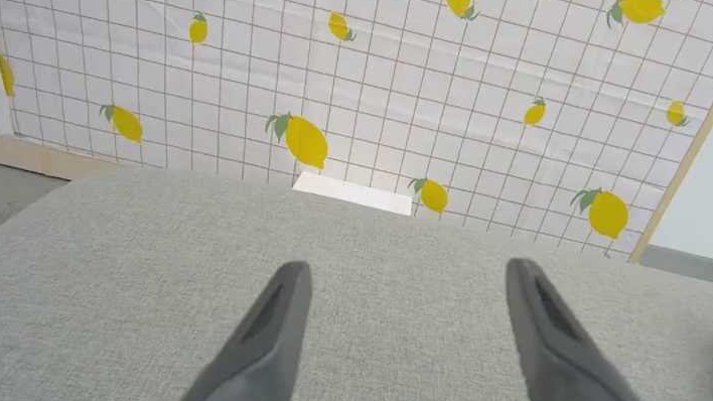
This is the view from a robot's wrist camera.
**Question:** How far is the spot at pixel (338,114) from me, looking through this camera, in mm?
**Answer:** 915 mm, roughly.

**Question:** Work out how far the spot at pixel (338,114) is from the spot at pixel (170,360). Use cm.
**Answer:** Roughly 71.1 cm in a straight line.

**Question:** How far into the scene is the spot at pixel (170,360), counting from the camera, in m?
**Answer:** That's 0.248 m.

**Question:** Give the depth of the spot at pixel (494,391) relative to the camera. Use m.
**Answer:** Around 0.252 m.

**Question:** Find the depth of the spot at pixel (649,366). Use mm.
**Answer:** I'd say 291 mm.

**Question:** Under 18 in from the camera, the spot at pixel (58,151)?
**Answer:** No

